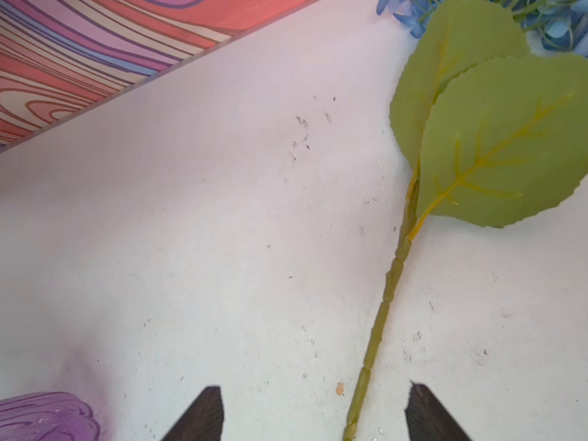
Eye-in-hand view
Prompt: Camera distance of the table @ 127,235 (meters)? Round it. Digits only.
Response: 0.34

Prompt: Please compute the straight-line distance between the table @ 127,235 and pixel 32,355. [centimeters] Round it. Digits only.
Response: 14

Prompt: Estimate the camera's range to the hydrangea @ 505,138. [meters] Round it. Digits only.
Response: 0.19

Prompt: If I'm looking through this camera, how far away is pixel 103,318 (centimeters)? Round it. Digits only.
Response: 31

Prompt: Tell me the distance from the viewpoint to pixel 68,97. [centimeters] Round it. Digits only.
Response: 48

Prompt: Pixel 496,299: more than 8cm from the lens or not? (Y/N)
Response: Y

